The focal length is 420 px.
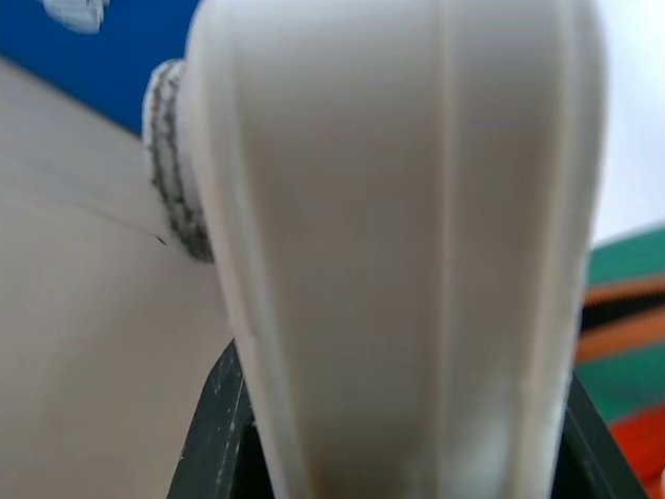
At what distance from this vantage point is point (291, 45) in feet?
0.16

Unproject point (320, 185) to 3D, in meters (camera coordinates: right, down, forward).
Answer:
(-0.002, -0.008, 0.053)

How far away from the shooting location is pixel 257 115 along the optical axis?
5.1 centimetres

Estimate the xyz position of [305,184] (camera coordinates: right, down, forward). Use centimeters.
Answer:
(-0.3, -0.8, 5.3)

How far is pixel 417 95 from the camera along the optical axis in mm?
50

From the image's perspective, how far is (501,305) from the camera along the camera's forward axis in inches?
2.27

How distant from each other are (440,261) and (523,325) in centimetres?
1.6

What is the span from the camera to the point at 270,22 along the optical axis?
0.05m

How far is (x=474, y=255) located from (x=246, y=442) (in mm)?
43

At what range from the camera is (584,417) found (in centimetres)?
6.4

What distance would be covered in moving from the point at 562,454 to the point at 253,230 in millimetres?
58

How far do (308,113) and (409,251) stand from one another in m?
0.02

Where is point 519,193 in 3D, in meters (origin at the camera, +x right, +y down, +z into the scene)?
(0.024, -0.007, 0.053)

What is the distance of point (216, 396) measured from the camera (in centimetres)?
6.6

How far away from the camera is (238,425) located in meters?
0.06

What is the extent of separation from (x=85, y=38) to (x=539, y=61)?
0.840ft

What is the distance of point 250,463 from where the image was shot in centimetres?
6.0
